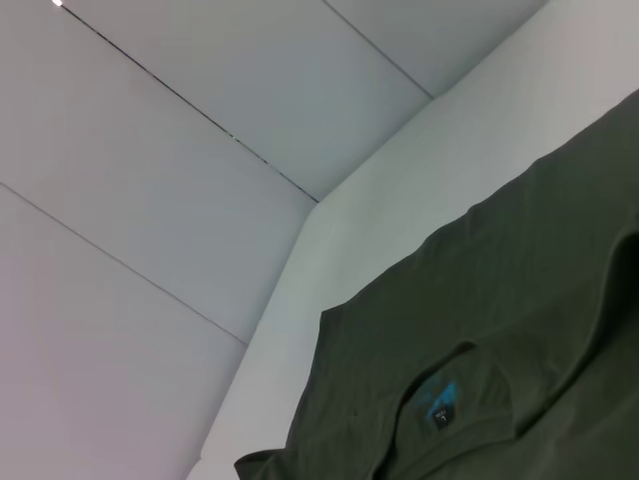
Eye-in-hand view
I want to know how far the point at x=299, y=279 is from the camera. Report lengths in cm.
105.0 centimeters.

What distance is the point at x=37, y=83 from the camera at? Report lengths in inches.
42.1 inches.

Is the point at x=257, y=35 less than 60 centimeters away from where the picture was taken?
No.

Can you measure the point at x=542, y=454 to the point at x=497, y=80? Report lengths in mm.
600 millimeters.

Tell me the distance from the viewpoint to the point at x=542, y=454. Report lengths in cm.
36.5 centimeters.

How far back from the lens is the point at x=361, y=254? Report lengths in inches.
34.0 inches.

